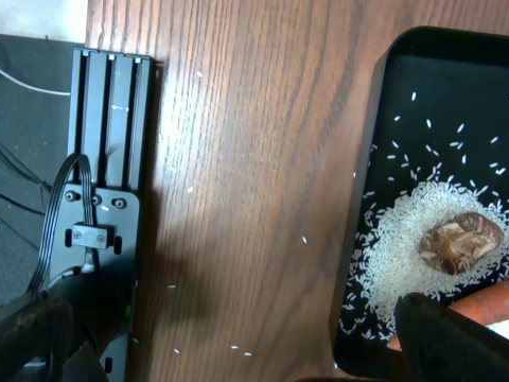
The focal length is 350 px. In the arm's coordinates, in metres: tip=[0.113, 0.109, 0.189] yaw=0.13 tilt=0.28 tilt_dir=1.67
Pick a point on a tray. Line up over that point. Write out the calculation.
Tray: at (480, 81)
Where the gripper would land: (232, 190)
Error right in the image ~ 0.196 m
Error up in the image ~ 0.089 m
Image right, in the arm's axes = (cos(yaw), sin(yaw)) = (cos(0.13), sin(0.13)) = (0.992, 0.130)
Image up, in the arm's axes = (-sin(yaw), cos(yaw)) = (-0.130, 0.992)
Move = error right * image right + error up * image up = 0.196 * (0.992, 0.130) + 0.089 * (-0.130, 0.992) = (0.183, 0.114) m
Goal = tip + move = (0.113, 0.109) + (0.183, 0.114) = (0.296, 0.223) m
Distance to move = sqrt(0.183**2 + 0.114**2) = 0.216 m
Lined up already (within 0.02 m)? 0.216 >= 0.02, so no
